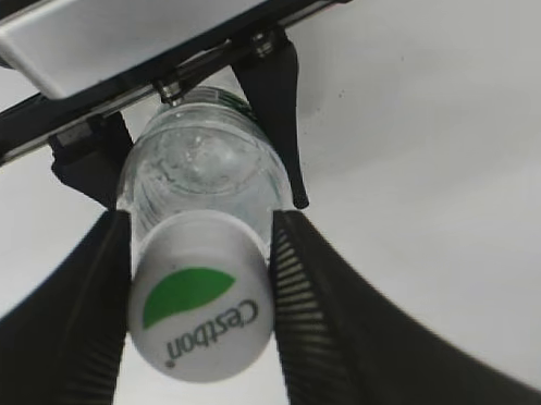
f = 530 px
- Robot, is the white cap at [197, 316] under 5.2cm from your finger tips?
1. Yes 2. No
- 1.
